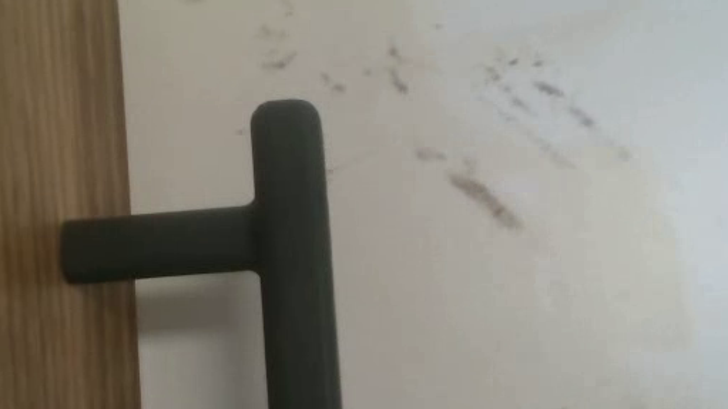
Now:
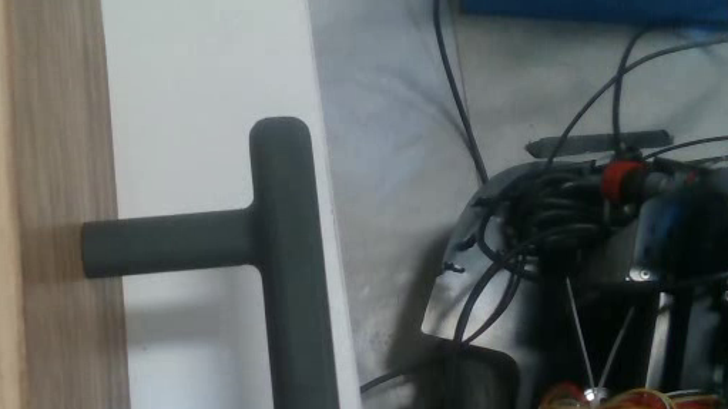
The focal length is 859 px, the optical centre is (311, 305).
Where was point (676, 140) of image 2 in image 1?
out of view
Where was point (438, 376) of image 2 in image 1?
out of view
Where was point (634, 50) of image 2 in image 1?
out of view
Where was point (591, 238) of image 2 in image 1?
out of view
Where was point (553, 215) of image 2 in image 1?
out of view
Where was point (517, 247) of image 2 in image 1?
out of view
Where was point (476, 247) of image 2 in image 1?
out of view
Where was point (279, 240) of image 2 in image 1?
moved
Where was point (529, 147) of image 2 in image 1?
out of view
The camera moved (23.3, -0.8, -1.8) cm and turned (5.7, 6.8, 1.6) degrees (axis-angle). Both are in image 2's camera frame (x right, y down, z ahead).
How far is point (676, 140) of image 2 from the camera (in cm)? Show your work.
In image 1: out of view, so can't triangulate
Depth: about 85.7 cm
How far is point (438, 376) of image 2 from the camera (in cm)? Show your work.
In image 1: out of view, so can't triangulate
Depth: about 67.9 cm
